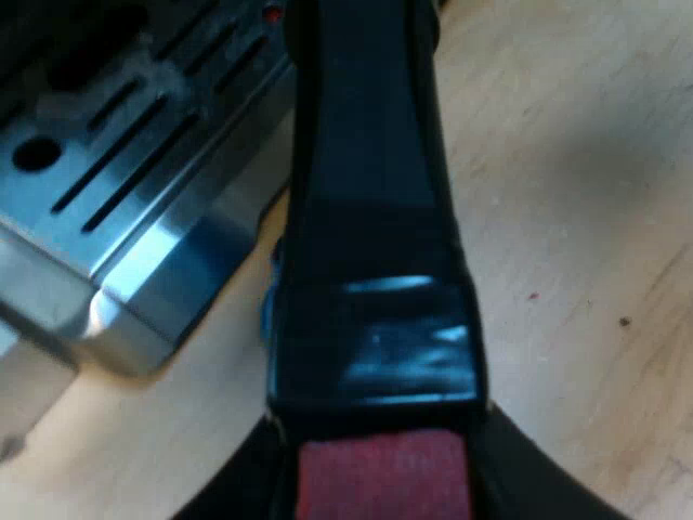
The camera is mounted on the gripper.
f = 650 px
- What's the camera's distance to the wooden table near (575,217)?
- 30.3 cm
- How far from the camera would you say point (217,425) is?
- 26.8 cm
- distance from camera to the handle near (368,184)?
- 8.5 cm
- Which is further off, point (580,295) or point (566,496)?
- Point (580,295)
- Quick one: point (282,355) nearer the lens than point (116,380)?
- Yes
- Quick one: depth of point (159,48)?
- 28.1 cm
